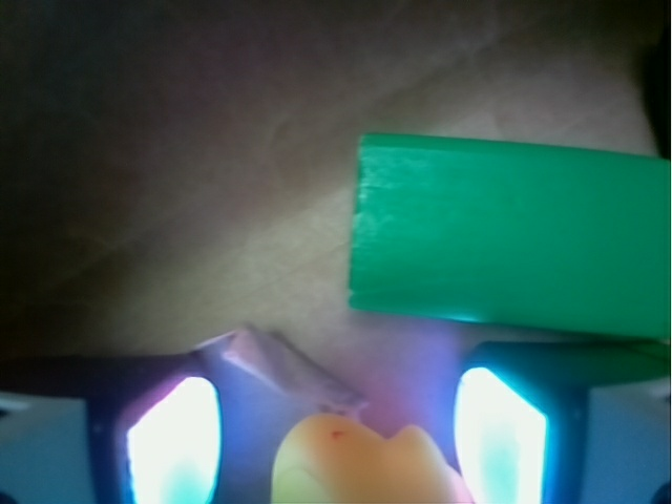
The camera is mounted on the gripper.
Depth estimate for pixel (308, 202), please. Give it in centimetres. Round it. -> About 7 cm.
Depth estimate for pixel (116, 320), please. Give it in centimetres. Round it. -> About 8 cm.
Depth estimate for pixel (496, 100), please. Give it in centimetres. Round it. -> About 7 cm.
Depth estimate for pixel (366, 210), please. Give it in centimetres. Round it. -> About 7 cm.
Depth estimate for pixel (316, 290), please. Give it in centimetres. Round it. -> About 7 cm.
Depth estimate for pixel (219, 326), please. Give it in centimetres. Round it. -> About 8 cm.
